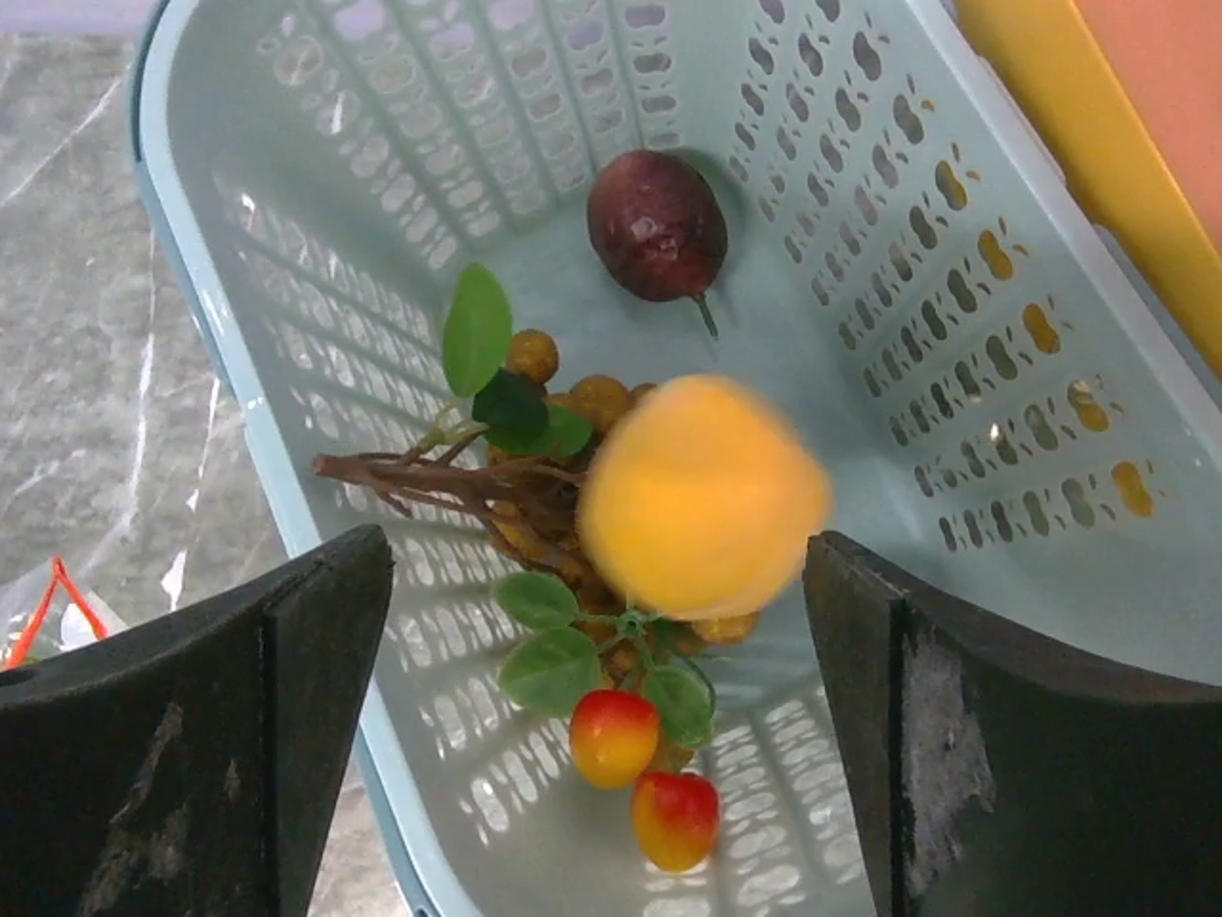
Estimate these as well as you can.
- If you slide a card upward over the picture from the bottom, which of the brown leafy twig or the glossy dark purple fruit at (657, 226) disappears later?
- the glossy dark purple fruit
- Leave the rightmost of the two items and take the other. Which one gets taken, the brown leafy twig or the glossy dark purple fruit at (657, 226)?
- the brown leafy twig
- To bring the brown leafy twig toward the glossy dark purple fruit at (657, 226), should the gripper drag it leftward in the image?
- no
